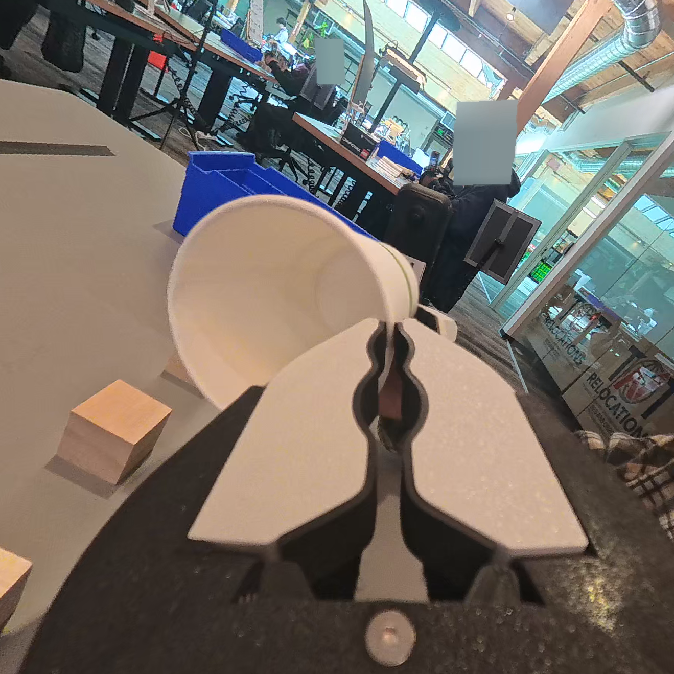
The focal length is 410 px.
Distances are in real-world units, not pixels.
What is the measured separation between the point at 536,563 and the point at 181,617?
50 millimetres

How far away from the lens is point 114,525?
0.070 m

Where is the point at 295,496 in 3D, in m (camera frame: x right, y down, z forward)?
(-0.006, 0.027, 0.070)

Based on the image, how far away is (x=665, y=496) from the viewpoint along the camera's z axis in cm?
33.8

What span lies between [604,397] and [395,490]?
9.750 feet

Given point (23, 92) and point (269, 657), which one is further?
point (23, 92)

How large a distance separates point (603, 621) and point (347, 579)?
272 millimetres

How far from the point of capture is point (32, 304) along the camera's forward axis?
0.360 metres

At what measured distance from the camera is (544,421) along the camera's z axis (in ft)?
0.266

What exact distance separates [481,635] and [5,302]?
1.325 feet

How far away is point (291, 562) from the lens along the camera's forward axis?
6.4 centimetres

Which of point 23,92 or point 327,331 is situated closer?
point 327,331

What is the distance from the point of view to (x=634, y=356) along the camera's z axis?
2.613 metres

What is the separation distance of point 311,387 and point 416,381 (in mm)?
25

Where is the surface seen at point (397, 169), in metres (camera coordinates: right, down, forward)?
(0.348, -0.905, 2.245)

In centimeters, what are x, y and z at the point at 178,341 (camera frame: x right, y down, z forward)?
(-5.7, 0.2, 16.3)

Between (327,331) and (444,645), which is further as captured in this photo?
(327,331)

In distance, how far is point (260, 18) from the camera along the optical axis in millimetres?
4126

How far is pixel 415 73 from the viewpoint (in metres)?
2.561

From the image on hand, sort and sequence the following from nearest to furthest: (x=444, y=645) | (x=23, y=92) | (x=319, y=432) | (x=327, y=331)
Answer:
(x=444, y=645) < (x=319, y=432) < (x=327, y=331) < (x=23, y=92)

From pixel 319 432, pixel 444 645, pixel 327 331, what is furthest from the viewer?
pixel 327 331

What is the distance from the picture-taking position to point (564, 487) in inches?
2.61

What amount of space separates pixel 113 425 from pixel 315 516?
229 millimetres
